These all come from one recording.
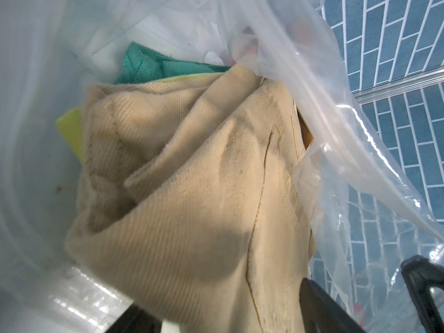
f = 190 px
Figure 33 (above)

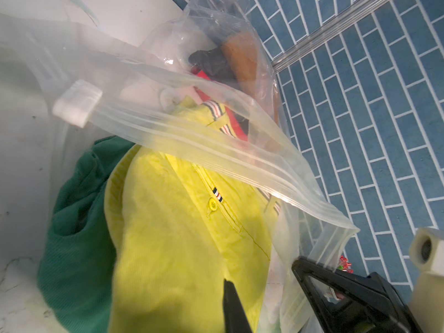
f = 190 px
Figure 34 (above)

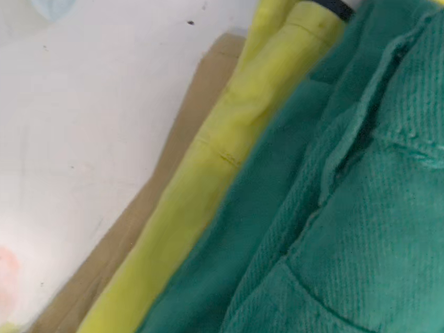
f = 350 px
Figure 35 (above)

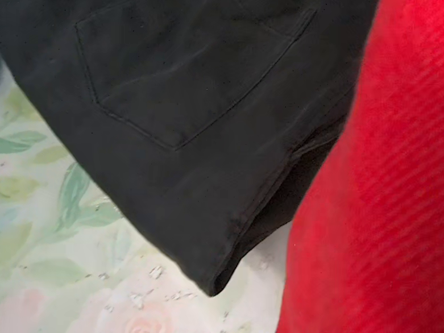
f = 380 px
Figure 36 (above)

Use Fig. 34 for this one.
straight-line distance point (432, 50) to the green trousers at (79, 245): 32.1 inches
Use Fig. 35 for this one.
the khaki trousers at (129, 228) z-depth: 7.1 inches
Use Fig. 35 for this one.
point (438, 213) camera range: 3.4 inches
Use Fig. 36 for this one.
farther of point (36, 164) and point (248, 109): Point (36, 164)
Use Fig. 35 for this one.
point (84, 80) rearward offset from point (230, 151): 2.6 inches
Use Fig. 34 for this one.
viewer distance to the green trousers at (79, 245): 4.9 inches
